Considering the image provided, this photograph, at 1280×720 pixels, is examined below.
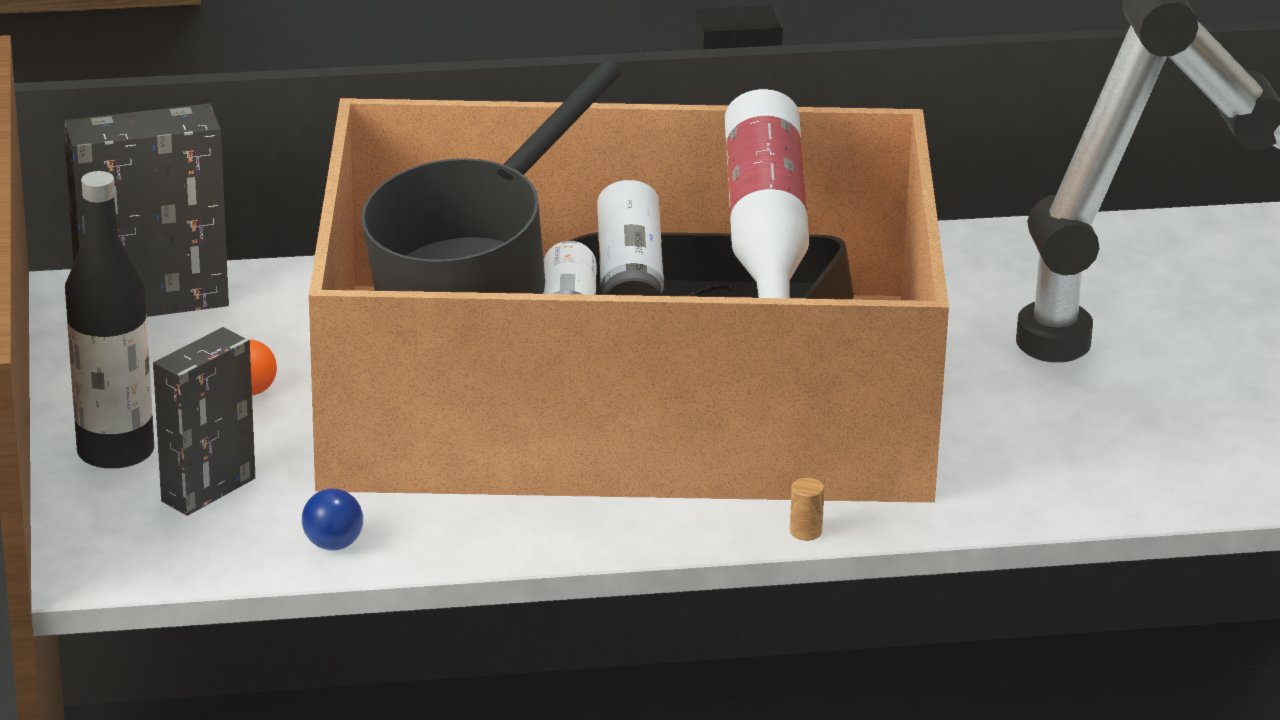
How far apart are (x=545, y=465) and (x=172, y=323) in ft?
1.65

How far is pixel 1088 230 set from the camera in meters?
3.69

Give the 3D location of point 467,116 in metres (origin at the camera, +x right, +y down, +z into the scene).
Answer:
(-0.177, -0.250, 3.763)

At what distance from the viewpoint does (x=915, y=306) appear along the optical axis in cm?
342.9

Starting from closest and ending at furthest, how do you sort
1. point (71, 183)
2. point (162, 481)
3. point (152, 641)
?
point (162, 481)
point (71, 183)
point (152, 641)

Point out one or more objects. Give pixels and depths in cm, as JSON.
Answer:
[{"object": "bottle", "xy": [108, 339], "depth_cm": 349.0}, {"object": "box", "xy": [204, 420], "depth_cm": 346.6}]

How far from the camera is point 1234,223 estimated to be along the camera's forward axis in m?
4.03

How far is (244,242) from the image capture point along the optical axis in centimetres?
407.2

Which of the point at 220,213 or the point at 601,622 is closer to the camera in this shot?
the point at 220,213

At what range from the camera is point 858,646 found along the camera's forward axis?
14.736 feet

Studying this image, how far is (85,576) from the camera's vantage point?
3.41 m

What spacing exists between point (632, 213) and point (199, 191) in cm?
45.8

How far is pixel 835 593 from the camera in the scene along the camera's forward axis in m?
4.44

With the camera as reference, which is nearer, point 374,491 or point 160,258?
point 374,491

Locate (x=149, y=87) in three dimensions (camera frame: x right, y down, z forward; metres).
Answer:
(-0.530, -0.295, 3.956)

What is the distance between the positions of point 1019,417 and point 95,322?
3.037ft

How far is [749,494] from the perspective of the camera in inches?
139.33

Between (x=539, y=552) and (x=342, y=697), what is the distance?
993mm
